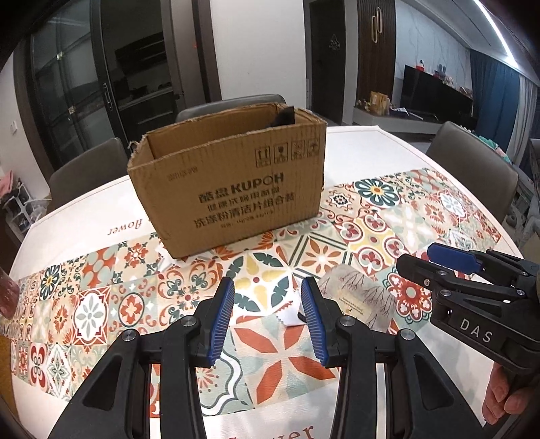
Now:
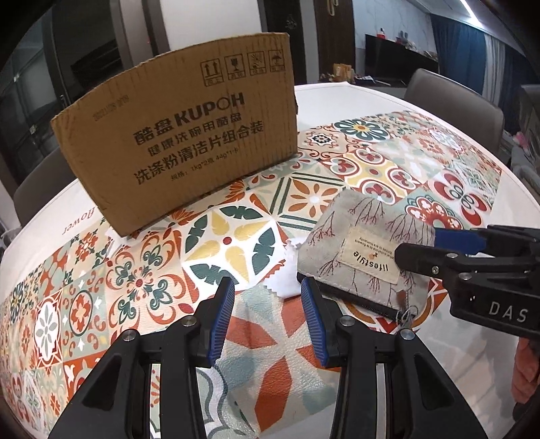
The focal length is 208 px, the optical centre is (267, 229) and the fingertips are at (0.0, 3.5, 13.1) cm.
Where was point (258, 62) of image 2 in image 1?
[299, 150]
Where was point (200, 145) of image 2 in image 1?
[246, 207]
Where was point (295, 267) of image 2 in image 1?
[298, 307]
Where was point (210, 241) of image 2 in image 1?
[244, 277]
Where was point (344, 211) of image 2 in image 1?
[336, 278]
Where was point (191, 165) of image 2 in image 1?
[237, 219]
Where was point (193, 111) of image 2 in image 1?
[245, 184]
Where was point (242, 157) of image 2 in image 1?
[275, 216]
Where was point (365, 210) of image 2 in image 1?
[351, 279]
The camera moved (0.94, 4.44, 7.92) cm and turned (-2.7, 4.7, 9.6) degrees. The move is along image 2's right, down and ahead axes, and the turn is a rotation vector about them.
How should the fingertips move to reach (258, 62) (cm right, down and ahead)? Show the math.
In image 1: (299, 150)
Lens distortion: too large to triangulate
Depth ~ 14.2 cm
Right of the camera ~ -0.8 cm
Down from the camera ~ -15.0 cm
From the fingertips = (right, down, depth) - fingertips = (-0.8, -15.0, 14.2) - (0.0, 3.5, 13.1) = (-0.8, -18.5, 1.1) cm
Between the fingers? no
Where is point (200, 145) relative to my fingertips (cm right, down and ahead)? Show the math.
In image 1: (246, 207)
Lens distortion: too large to triangulate
Depth ~ 17.3 cm
Right of the camera ~ -6.2 cm
Down from the camera ~ -7.7 cm
From the fingertips = (right, down, depth) - fingertips = (-6.2, -7.7, 17.3) - (0.0, 3.5, 13.1) = (-6.2, -11.2, 4.2) cm
Between the fingers? no
